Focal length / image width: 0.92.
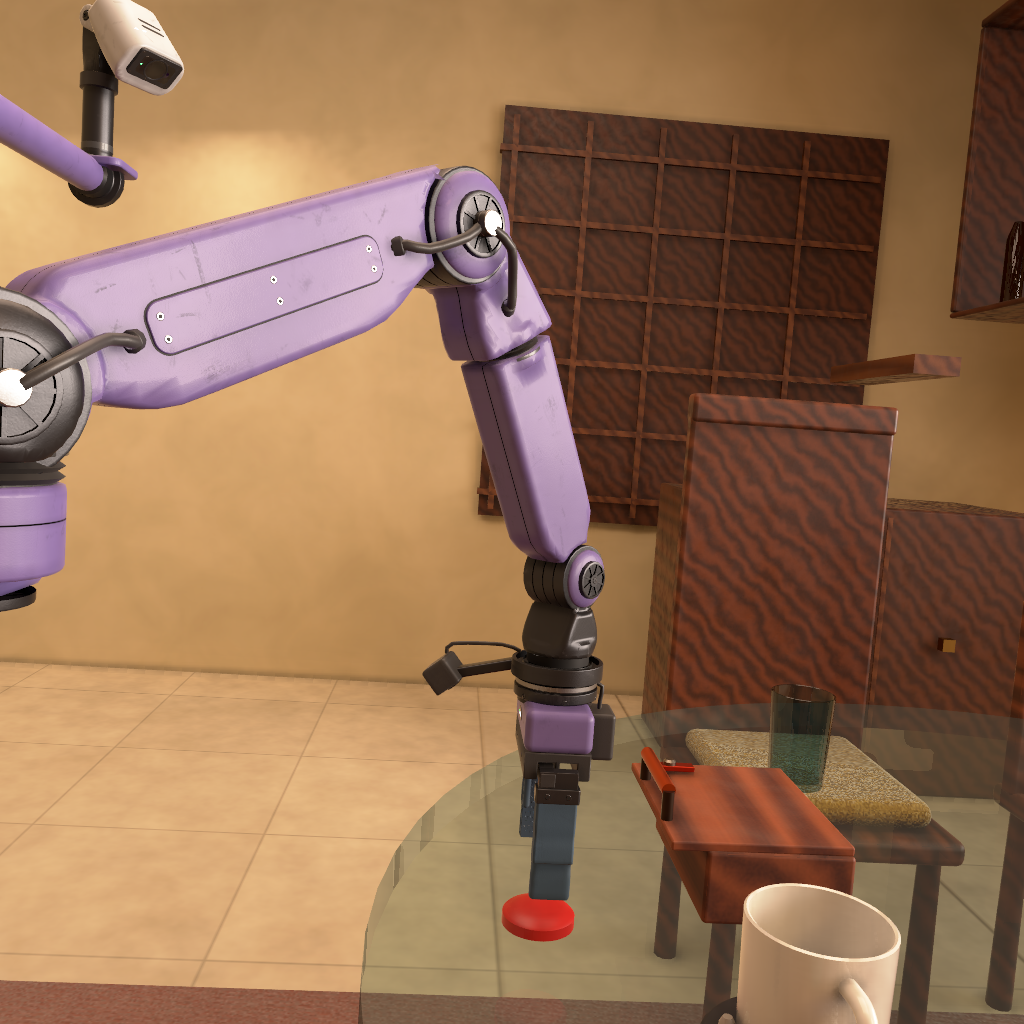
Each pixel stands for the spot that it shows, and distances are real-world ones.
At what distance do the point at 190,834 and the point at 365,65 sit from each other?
2.982m

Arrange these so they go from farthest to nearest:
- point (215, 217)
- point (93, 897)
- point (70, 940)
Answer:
1. point (215, 217)
2. point (93, 897)
3. point (70, 940)

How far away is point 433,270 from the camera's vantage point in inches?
22.48

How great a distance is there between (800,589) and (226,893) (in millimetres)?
1478

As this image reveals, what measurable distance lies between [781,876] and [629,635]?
11.124 ft

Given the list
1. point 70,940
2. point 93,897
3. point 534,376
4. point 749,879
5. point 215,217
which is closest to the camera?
point 534,376

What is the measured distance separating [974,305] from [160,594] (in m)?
3.377

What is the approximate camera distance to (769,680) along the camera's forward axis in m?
2.051

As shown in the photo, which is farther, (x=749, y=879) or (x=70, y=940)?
(x=70, y=940)

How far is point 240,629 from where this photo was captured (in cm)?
401.8

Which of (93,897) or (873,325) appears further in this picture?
(873,325)

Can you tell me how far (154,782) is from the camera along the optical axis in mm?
2822

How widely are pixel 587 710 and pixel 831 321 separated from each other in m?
3.674

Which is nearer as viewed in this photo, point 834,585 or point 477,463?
point 834,585

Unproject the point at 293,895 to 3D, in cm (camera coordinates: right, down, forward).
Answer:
(-51.0, 89.5, 221.8)

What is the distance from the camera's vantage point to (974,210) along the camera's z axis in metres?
3.409

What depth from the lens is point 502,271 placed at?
1.969 ft

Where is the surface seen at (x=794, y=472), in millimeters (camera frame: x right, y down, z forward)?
(598, -84, 2012)

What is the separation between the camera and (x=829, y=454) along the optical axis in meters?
2.013

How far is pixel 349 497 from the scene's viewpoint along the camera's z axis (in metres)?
3.994

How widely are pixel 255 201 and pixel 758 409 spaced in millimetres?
2655

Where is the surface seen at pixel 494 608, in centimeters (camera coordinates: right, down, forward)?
(-7.5, 41.3, 407.1)

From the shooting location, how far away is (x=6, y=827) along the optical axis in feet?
8.076
